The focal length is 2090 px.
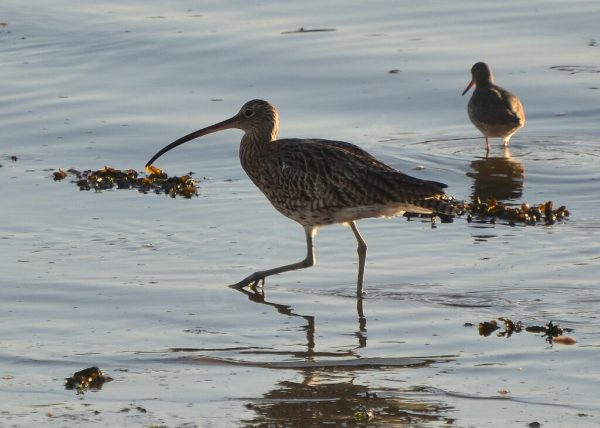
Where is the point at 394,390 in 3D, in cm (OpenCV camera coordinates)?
(51, 96, 1132)

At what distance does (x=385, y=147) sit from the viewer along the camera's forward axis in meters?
24.1

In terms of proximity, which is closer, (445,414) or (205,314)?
(445,414)

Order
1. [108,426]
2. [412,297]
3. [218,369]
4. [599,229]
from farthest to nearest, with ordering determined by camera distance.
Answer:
[599,229]
[412,297]
[218,369]
[108,426]

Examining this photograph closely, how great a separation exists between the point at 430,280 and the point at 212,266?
1.83 meters

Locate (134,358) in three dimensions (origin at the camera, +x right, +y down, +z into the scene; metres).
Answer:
(-0.98, 0.85, 12.33)

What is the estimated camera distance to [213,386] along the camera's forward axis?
11.5m

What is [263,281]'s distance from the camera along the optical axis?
15.6 metres

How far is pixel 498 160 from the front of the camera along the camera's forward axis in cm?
2427

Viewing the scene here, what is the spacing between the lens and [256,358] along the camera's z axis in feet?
40.9

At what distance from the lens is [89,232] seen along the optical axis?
57.6 feet

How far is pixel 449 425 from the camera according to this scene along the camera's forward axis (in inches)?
405

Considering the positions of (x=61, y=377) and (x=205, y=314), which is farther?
(x=205, y=314)

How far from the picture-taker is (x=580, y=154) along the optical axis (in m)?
23.5

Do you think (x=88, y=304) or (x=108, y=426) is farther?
(x=88, y=304)

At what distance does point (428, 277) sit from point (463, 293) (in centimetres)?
78

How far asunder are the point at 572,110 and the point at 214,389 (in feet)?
52.3

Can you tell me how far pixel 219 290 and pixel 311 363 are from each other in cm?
295

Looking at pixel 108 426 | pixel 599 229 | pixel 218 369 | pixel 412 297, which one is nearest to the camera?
pixel 108 426

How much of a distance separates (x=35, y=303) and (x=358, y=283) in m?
2.35

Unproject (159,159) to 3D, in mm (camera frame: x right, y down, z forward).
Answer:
(-1562, -604, 23141)

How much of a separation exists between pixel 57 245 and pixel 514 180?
22.8 ft

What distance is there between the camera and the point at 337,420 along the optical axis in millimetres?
10492
